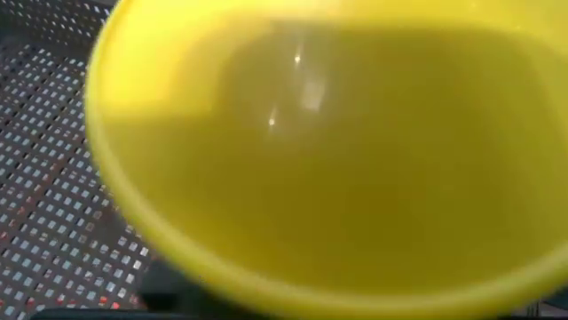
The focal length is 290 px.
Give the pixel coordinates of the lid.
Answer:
(337, 152)

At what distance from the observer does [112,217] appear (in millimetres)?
256
